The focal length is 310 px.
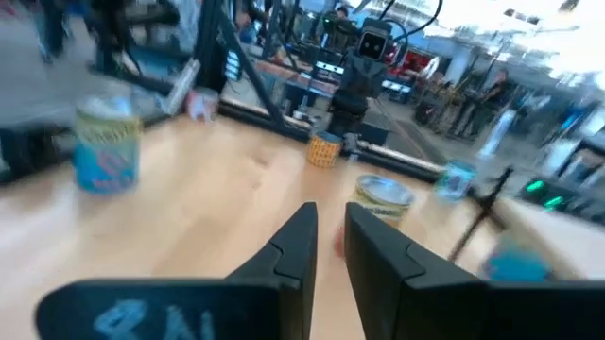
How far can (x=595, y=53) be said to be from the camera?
371.7cm

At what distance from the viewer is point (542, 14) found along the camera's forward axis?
3843mm

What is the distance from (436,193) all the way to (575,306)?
2.361 ft

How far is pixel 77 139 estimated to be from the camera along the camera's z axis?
1.089 ft

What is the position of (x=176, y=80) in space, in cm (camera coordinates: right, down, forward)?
(-32.5, -22.8, 79.0)

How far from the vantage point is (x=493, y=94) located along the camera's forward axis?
13.118 feet

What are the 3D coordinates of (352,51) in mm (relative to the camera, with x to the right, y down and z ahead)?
(89, -206, 537)

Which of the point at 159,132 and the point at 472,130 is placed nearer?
the point at 159,132

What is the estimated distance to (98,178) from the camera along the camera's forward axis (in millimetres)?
349

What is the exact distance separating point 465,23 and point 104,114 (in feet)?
15.935

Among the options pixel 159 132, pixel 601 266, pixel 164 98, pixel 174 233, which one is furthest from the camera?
pixel 164 98

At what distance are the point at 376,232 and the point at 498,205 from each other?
0.288 m

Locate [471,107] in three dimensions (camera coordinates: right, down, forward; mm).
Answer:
(2290, -827, 4097)

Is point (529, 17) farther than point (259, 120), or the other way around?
point (529, 17)

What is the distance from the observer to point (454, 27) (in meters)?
4.114

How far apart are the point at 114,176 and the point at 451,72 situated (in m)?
4.516

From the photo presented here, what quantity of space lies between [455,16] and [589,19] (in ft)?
4.882

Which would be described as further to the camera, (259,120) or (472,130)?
(472,130)

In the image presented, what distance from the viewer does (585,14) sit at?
3681 mm

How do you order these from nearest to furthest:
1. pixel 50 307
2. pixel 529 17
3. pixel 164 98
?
pixel 50 307, pixel 164 98, pixel 529 17

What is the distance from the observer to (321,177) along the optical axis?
1.968 ft

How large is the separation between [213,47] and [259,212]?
0.483m

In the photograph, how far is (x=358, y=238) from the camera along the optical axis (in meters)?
0.089
